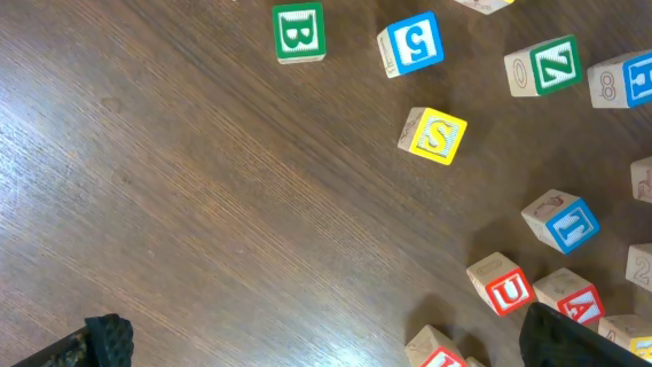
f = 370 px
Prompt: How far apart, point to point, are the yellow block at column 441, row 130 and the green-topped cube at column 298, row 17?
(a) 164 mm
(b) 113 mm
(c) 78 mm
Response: b

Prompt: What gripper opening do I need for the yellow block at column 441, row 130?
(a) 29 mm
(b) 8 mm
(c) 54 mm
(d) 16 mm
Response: a

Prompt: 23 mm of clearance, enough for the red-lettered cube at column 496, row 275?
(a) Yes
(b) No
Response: b

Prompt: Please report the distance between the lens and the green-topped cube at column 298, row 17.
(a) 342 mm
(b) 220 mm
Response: b

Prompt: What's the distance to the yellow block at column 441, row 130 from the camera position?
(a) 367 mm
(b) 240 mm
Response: b

